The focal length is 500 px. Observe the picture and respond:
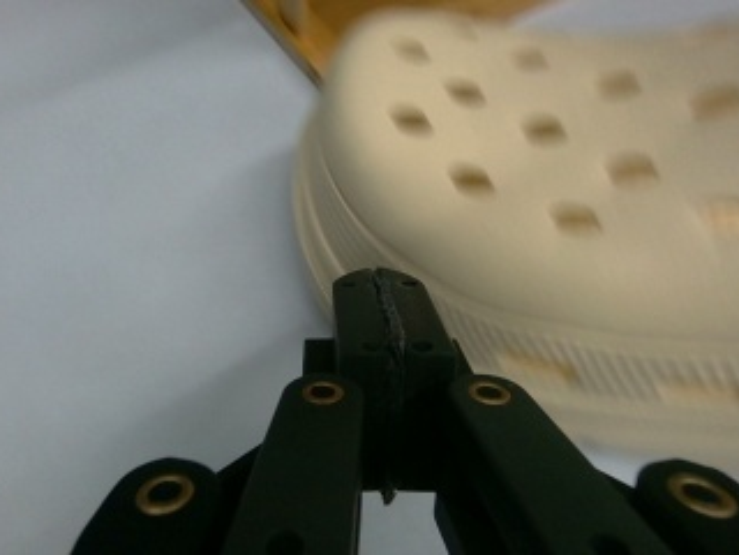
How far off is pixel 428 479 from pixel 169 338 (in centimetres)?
11.7

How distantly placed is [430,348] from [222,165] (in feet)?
0.490

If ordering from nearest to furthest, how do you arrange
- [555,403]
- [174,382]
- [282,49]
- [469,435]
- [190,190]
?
[469,435]
[555,403]
[174,382]
[190,190]
[282,49]

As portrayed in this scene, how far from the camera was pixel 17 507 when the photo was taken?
0.467 feet

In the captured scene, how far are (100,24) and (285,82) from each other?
0.348 feet

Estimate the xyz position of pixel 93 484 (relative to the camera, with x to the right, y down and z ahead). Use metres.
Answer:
(-0.084, 0.063, 0.146)

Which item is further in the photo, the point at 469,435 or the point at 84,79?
the point at 84,79

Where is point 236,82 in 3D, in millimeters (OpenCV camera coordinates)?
(-60, -88, 222)

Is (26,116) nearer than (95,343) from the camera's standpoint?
No

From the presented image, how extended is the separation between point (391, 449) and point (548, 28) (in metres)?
0.230

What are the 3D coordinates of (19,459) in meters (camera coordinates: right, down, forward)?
(-0.110, 0.057, 0.148)

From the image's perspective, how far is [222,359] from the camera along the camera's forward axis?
0.542 feet

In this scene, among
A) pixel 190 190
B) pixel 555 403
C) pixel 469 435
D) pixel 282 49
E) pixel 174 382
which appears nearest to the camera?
pixel 469 435

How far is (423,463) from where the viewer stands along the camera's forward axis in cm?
8.1

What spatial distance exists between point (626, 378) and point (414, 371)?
6.3 centimetres

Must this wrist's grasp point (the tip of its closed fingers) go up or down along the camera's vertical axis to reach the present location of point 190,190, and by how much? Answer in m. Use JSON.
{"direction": "up", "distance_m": 0.042}

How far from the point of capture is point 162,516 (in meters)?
0.052

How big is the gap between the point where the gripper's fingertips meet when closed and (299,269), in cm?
7.2

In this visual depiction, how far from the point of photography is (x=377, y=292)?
99 mm

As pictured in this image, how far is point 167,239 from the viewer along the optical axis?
0.607 ft

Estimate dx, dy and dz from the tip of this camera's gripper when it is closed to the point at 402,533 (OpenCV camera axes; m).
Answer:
(0.009, 0.064, 0.027)

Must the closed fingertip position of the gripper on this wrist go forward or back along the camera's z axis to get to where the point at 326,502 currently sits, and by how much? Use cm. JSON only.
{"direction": "back", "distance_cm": 6.1}

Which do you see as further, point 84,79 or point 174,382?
point 84,79

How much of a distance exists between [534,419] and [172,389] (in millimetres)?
127

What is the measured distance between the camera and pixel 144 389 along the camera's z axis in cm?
16.0

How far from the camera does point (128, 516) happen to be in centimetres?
5.2

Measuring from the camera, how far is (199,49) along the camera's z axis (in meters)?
0.232
